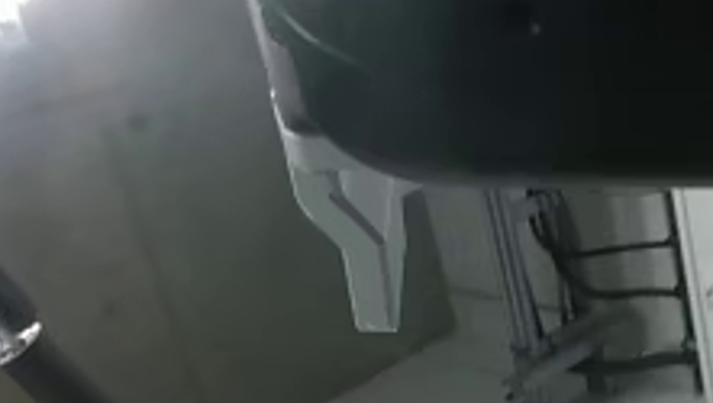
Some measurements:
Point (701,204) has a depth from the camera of 1654 millimeters.
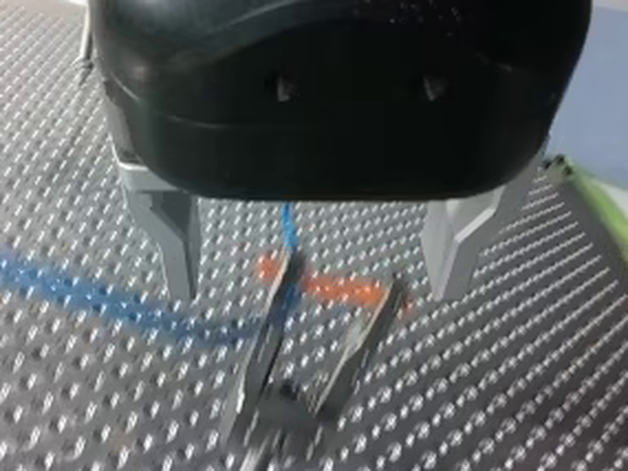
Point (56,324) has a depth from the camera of 348 millimeters.
